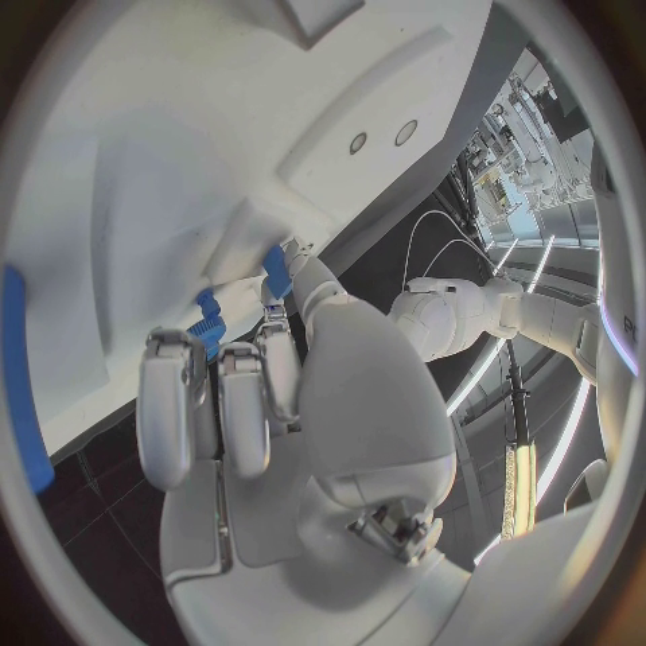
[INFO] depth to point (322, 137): 7.0cm
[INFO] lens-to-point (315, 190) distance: 10.5cm
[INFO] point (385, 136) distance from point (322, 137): 5.8cm
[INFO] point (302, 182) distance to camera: 9.0cm
